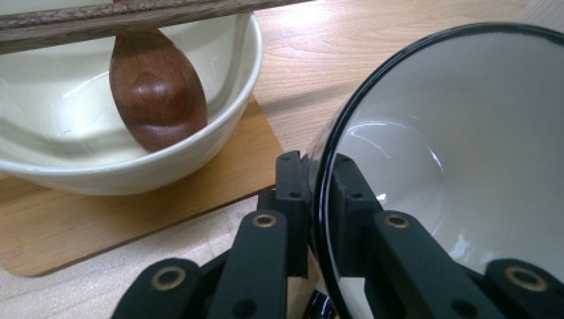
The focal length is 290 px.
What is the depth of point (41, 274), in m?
0.128
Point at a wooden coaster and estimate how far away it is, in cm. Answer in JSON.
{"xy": [100, 226], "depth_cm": 13.9}
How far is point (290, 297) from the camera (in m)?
0.131
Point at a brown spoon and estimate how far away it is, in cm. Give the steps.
Position in the image: (156, 100)
Edge pixels: (114, 102), (194, 70)
Size in the image = √((194 - 114)² + (102 - 70)²) = 86 px
True size ≈ 4.0 cm
Distance from the camera = focal length × true size / size in the image = 290 × 4.0 / 86 = 13.5 cm
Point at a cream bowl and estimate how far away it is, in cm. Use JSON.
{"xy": [135, 160], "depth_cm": 8.7}
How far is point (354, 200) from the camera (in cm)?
7.5
